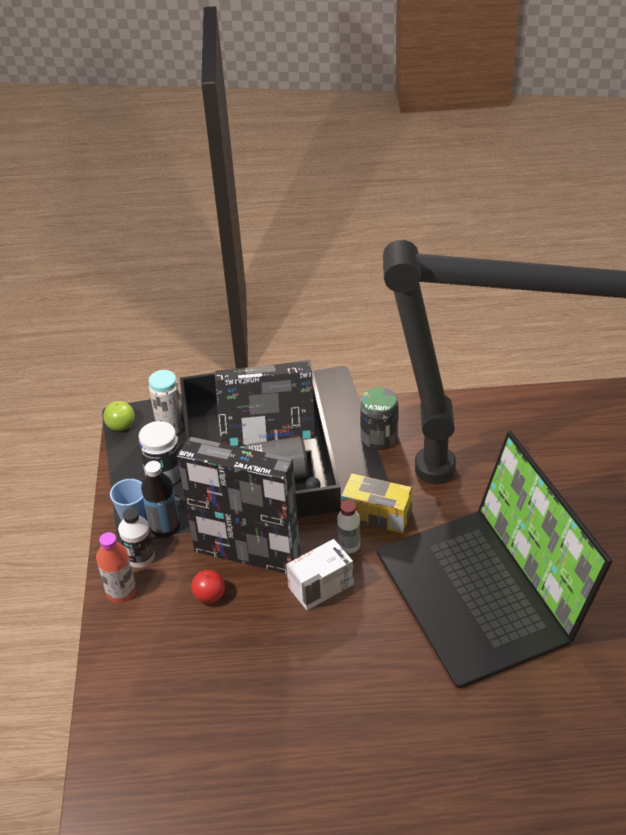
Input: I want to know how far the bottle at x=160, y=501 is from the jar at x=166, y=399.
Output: 0.29 metres
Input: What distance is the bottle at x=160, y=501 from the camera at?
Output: 2.30 metres
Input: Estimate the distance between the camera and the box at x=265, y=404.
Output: 2.44 metres
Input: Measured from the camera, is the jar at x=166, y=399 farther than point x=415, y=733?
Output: Yes
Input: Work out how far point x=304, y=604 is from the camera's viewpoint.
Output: 2.23 metres
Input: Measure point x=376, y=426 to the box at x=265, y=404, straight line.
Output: 0.24 metres
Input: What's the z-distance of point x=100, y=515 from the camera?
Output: 2.43 metres
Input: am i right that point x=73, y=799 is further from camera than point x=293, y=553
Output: No
